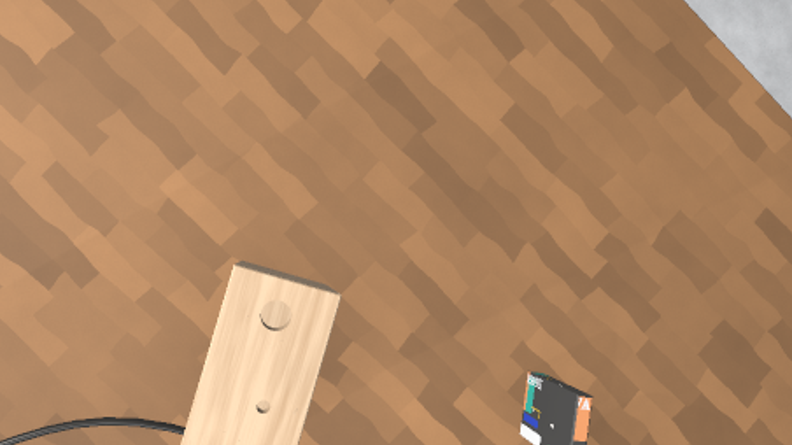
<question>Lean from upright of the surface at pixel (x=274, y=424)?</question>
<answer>90 deg</answer>
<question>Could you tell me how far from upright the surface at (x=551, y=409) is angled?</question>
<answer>0 deg</answer>
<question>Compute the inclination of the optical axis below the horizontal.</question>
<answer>78 deg</answer>
